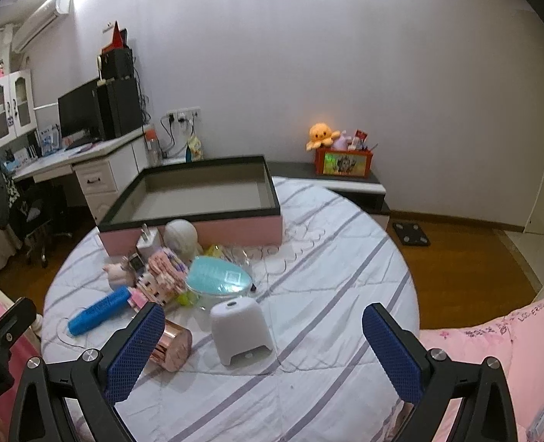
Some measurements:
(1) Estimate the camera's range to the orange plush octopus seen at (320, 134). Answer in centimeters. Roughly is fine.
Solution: about 125 cm
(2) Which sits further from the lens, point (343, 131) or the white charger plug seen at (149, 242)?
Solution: point (343, 131)
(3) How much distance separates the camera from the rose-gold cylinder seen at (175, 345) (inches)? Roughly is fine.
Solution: about 7 in
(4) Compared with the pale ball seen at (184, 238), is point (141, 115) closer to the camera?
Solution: no
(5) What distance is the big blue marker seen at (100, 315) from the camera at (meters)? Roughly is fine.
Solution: about 0.20 m
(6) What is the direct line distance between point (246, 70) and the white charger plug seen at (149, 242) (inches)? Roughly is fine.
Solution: about 52 in
